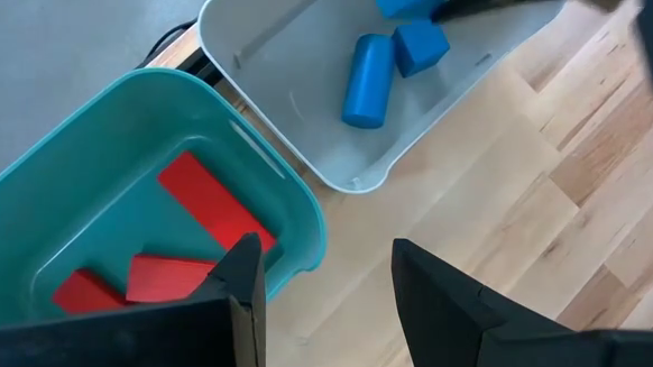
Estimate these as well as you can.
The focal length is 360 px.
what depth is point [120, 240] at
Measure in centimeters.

About 25.3 cm

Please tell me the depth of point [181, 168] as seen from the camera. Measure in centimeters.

About 25.2 cm

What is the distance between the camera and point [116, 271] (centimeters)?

About 25.1 cm

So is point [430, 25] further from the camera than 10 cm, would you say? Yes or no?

Yes

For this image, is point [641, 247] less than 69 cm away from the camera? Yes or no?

Yes

